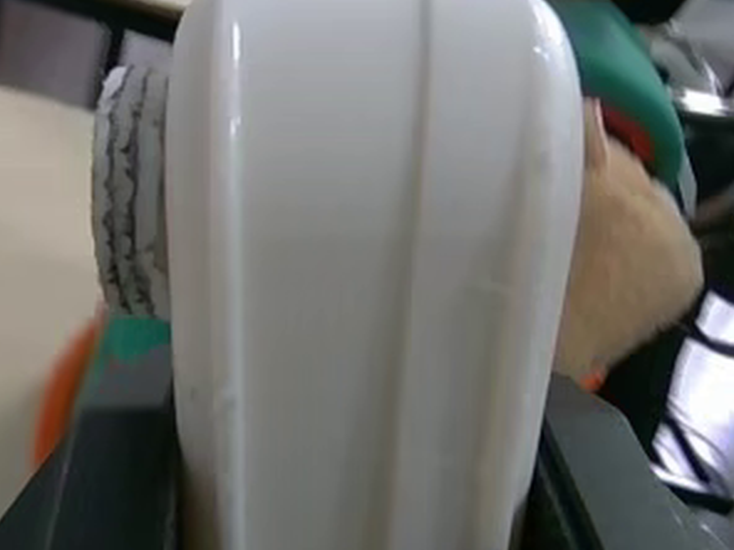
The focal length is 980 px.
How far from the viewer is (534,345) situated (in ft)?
0.214

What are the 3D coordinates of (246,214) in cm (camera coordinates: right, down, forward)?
(-0.8, -0.4, 6.3)

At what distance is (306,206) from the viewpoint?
0.063 metres

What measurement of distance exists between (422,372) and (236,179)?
0.017 metres

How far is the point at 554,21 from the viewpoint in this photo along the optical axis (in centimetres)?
6.9

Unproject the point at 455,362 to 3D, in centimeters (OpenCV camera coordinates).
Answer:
(0.6, 0.6, 6.5)

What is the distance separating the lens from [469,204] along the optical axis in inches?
2.51

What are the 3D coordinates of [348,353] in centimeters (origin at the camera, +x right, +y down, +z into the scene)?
(-0.1, 0.5, 6.4)

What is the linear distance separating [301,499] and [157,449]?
0.037ft

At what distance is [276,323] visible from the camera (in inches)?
2.49

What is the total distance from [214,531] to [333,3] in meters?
0.036

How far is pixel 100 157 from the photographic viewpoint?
0.076 m

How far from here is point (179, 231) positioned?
0.065m

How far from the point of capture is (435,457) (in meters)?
0.065

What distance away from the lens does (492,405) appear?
6.5cm

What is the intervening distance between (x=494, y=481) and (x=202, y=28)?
0.036 m
